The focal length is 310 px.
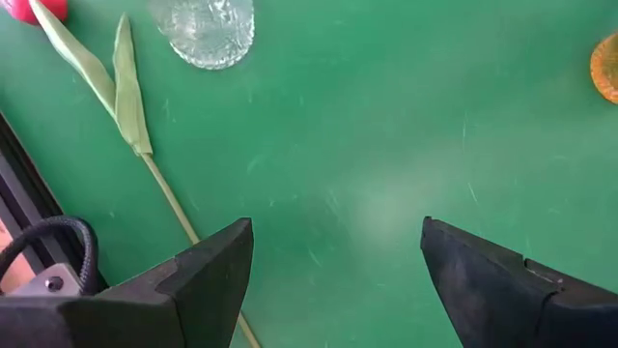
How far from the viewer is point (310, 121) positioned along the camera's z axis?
8.81 inches

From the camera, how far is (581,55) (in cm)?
25.9

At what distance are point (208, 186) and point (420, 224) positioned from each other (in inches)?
5.98

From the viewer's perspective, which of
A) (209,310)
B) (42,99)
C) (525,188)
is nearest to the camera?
(209,310)

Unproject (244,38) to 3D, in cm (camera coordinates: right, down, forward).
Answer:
(-4.6, -9.6, 21.5)

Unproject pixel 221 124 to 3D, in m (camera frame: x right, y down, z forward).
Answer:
(-0.063, -0.037, 0.217)

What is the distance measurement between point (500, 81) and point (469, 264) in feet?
0.728

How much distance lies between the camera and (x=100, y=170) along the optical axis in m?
0.203

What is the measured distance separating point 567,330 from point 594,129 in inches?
10.98

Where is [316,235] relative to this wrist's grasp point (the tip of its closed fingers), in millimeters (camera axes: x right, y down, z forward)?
(-7, 21, 106)

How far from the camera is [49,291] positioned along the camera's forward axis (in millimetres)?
174

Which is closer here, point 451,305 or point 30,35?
point 451,305

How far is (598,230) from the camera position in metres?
0.245

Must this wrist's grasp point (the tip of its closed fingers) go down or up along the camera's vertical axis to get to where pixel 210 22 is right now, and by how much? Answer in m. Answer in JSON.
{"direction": "up", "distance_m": 0.108}

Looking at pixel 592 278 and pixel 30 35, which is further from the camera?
pixel 592 278

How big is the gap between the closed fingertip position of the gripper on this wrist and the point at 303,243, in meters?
0.109

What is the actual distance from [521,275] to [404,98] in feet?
0.619

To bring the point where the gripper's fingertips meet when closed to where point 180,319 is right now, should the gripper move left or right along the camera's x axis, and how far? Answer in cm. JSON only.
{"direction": "left", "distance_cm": 3.5}

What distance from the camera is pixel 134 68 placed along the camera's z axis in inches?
8.32

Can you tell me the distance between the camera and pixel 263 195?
0.214 meters

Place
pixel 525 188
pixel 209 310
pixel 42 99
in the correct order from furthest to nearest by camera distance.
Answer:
pixel 525 188, pixel 42 99, pixel 209 310

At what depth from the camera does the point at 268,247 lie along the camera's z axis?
8.31 inches

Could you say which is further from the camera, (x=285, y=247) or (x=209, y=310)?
(x=285, y=247)

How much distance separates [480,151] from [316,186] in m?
0.130

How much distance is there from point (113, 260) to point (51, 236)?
3.6cm

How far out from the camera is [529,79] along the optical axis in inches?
9.83

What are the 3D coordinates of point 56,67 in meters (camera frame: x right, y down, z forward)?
(-0.172, -0.074, 0.208)
